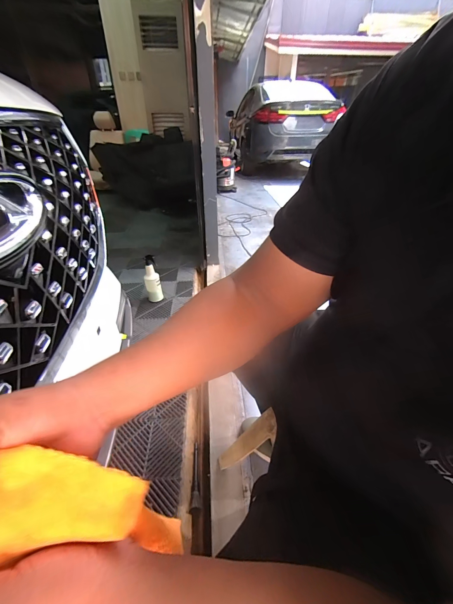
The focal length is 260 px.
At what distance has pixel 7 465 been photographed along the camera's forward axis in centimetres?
19.7

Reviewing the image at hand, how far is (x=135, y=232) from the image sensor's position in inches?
102.70

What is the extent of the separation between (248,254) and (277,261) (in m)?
1.938

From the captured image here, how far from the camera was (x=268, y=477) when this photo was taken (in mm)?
352

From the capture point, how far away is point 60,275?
0.447 meters

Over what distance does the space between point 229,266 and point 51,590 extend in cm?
195.2

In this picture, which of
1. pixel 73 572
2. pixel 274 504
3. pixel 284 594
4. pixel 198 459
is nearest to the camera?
pixel 73 572

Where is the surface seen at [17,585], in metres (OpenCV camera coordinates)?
(-0.136, 0.186, 0.172)

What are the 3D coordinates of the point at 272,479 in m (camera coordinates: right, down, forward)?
(0.061, 0.233, 0.346)

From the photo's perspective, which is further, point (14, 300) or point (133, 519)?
point (14, 300)

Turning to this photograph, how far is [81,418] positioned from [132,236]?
2.542 metres

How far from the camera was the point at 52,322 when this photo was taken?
421mm

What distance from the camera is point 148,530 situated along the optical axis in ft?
0.904

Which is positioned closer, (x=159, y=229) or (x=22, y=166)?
(x=22, y=166)

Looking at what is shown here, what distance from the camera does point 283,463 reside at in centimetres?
35.5

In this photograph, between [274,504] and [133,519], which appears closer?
[133,519]

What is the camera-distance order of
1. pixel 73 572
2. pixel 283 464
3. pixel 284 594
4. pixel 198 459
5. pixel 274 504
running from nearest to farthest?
pixel 73 572 < pixel 284 594 < pixel 274 504 < pixel 283 464 < pixel 198 459

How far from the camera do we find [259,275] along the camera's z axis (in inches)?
13.58

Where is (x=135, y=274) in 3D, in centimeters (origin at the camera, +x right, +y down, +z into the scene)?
(-65.4, -20.0, 190.5)

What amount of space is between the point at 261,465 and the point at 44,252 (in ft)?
2.809

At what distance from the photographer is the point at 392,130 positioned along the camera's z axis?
19.6cm

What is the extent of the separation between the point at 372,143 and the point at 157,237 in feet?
8.121

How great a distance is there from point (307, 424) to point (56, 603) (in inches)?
11.58
